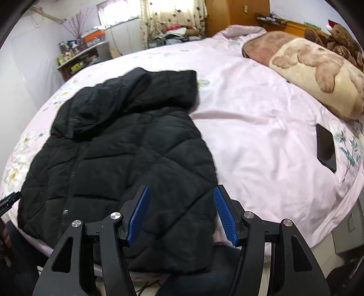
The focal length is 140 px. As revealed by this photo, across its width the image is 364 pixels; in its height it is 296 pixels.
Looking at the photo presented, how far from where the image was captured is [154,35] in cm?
142.4

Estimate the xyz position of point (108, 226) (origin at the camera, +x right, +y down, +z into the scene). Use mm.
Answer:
(-40, 40, 62)

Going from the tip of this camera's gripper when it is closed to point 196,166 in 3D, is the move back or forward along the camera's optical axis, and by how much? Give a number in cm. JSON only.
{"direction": "forward", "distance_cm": 4.5}

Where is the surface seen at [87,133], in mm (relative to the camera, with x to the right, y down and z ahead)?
(-216, -44, 267)

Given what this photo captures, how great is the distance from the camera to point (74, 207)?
6.63 inches

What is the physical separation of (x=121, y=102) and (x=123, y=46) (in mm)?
2035

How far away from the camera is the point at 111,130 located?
27.5cm

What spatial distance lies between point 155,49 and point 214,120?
3.411 feet

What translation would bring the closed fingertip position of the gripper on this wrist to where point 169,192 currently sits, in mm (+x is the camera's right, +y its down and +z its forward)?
(-14, 9, 28)

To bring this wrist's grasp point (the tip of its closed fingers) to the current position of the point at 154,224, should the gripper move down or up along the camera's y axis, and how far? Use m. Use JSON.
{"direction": "down", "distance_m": 0.041}

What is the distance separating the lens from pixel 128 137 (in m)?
0.25

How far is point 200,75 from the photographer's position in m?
0.45

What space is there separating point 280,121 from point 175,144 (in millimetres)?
266

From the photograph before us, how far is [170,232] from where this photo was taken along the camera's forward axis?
0.416 ft

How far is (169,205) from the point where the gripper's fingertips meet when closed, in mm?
31

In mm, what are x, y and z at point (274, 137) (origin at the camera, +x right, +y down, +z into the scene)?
(194, -32, 242)

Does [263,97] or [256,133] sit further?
[263,97]

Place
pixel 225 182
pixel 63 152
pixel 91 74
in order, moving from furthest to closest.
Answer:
1. pixel 91 74
2. pixel 63 152
3. pixel 225 182

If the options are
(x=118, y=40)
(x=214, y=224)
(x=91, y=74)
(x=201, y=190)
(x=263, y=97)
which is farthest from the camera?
(x=118, y=40)

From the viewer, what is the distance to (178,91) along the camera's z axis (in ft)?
1.02

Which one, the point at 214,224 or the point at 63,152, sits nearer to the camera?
the point at 214,224

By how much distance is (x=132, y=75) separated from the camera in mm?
330

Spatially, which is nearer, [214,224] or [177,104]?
[214,224]

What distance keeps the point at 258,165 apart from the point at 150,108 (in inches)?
10.05

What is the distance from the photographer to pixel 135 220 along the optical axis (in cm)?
7.4

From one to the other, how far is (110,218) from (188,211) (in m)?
0.09

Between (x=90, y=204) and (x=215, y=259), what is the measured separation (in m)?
0.19
